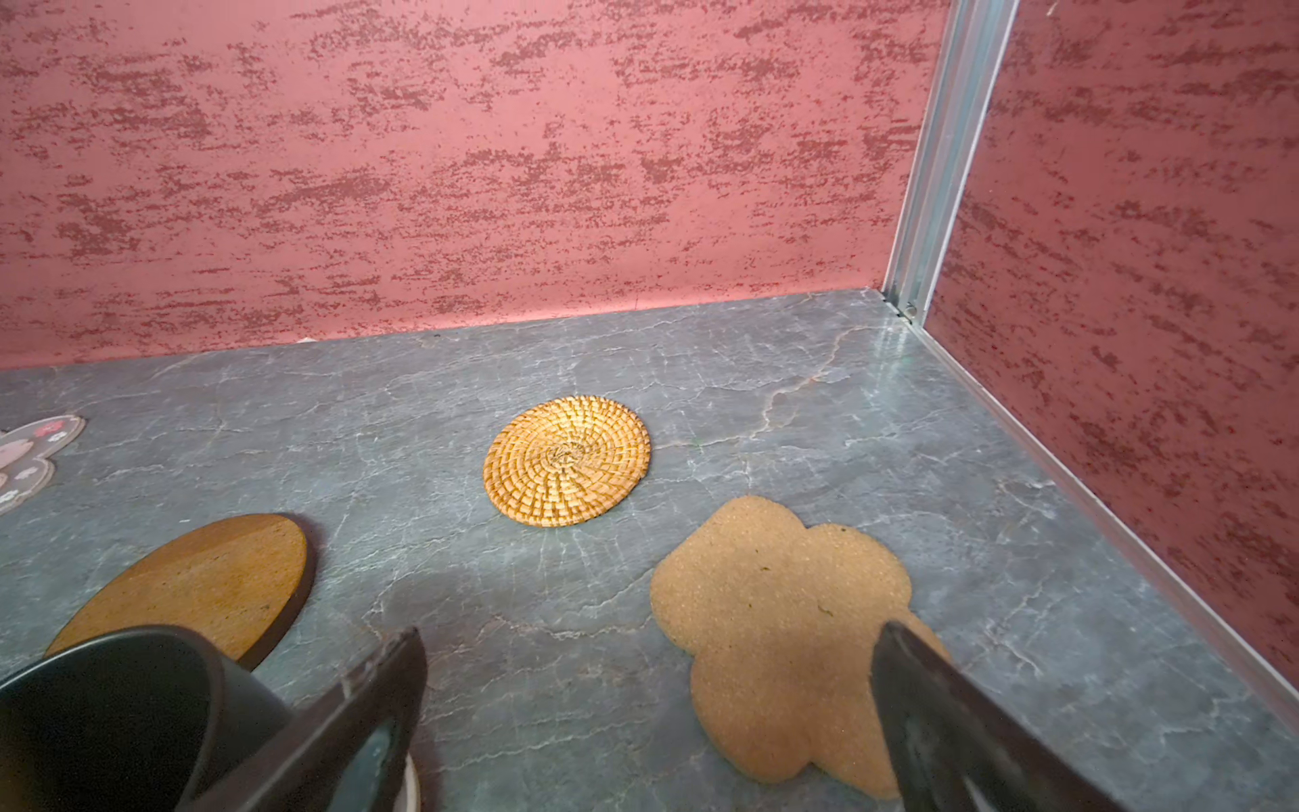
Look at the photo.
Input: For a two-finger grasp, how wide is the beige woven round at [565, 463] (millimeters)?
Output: 106 millimeters
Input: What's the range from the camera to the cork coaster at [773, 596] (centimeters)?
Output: 21.3 centimeters
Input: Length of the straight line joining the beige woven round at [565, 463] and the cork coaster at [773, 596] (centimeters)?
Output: 14.1 centimeters
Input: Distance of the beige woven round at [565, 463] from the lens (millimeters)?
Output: 288 millimeters
